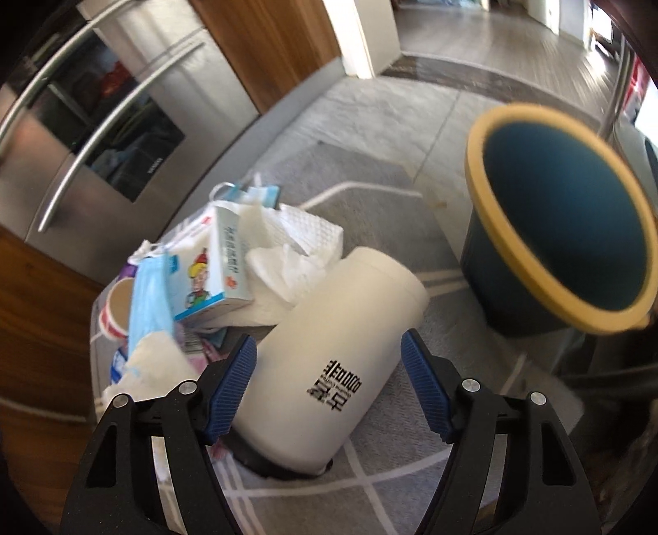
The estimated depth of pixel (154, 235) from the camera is four hundred ninety-nine millimetres.
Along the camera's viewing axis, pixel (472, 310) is two hundred twenty-three millimetres out.
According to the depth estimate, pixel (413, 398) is one hundred fifty-four millimetres from the camera.
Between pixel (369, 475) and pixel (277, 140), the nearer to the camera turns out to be pixel (369, 475).
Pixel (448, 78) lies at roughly six hundred sixteen millimetres from the camera.
